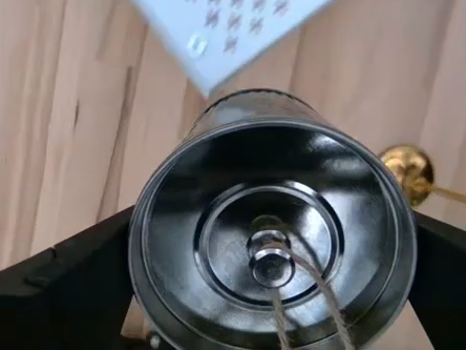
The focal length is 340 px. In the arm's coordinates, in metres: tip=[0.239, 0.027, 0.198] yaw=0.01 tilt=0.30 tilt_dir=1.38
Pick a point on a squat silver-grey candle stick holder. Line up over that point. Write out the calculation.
Squat silver-grey candle stick holder: pixel (271, 245)
Going straight down, the gripper lands at: (268, 223)
Offset right in the picture ≈ -0.004 m
Offset up in the picture ≈ 0.002 m
Picture right, in the arm's axes = (cos(yaw), sin(yaw)) = (cos(0.01), sin(0.01)) = (1.000, 0.010)
Picture up, in the arm's axes = (-sin(yaw), cos(yaw)) = (-0.010, 1.000)
Move = offset right × picture right + offset up × picture up = -0.004 × (1.000, 0.010) + 0.002 × (-0.010, 1.000) = (-0.004, 0.002) m
Goal = tip + move = (0.239, 0.027) + (-0.004, 0.002) = (0.235, 0.029) m
Distance to move = √((-0.004)² + 0.002²) = 0.004 m
Already lined up (within 0.02 m)? 0.004 < 0.02, so yes
